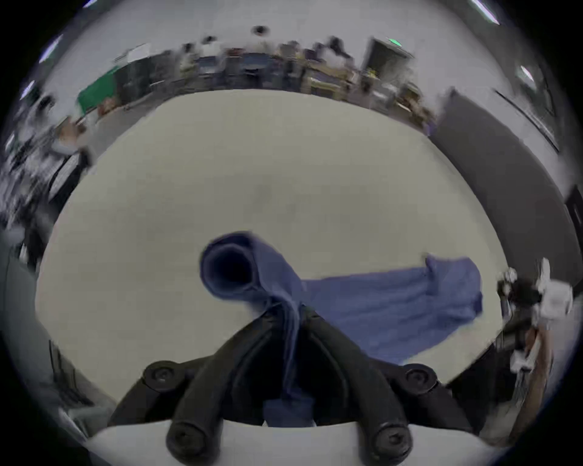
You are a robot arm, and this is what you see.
> Estimate the real-world distance between point (177, 182) and point (171, 337).
1) 21 cm
2) 54 cm
3) 33 cm
3
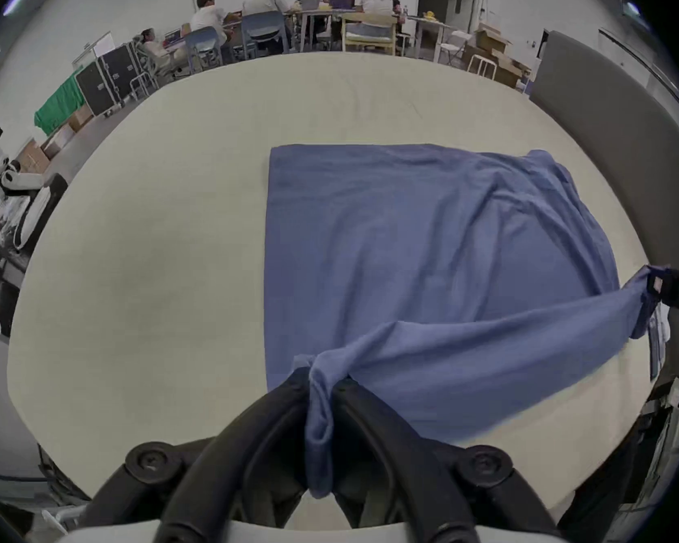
> Estimate the real-world distance between point (227, 266) and point (497, 260).
1) 60 cm
2) 32 cm
3) 111 cm
2
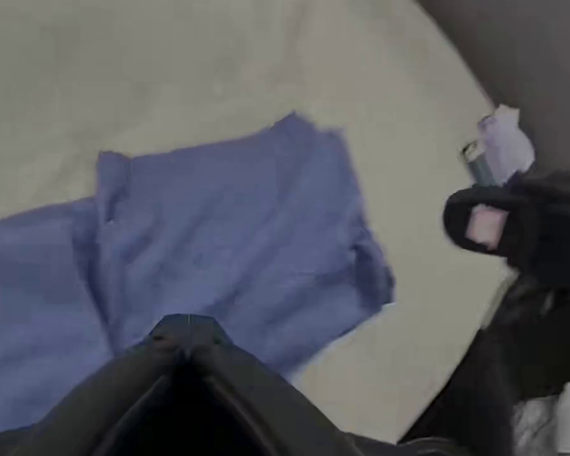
> Estimate the real-world distance between point (305, 33) and point (419, 29).
1) 24 cm
2) 41 cm
3) 15 cm
4) 68 cm
2
